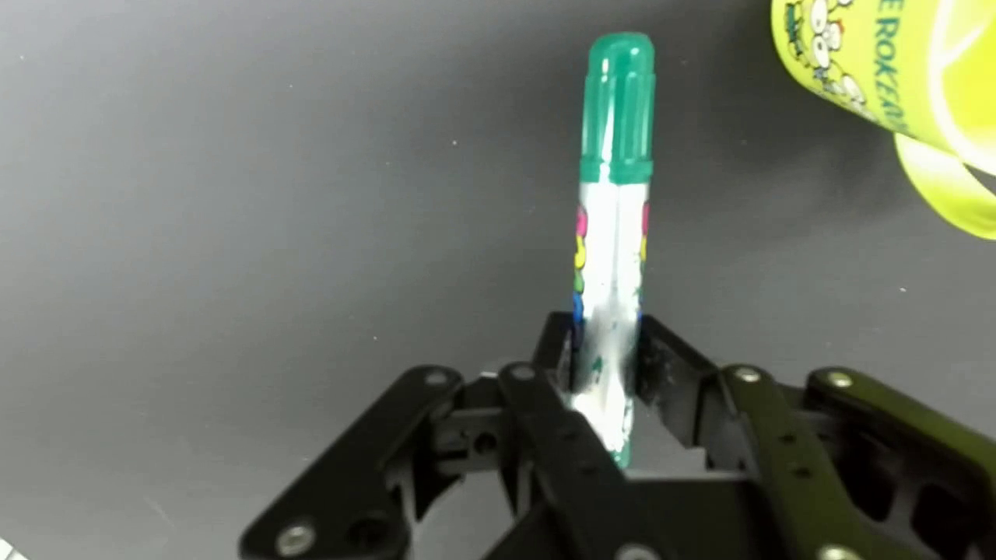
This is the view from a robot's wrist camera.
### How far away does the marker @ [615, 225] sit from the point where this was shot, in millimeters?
About 148mm from the camera.

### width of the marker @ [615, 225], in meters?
It measures about 0.018m.

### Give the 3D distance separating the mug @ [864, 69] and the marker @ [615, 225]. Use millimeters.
They're about 87mm apart.

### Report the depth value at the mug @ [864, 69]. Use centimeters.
Estimated at 16.1cm.

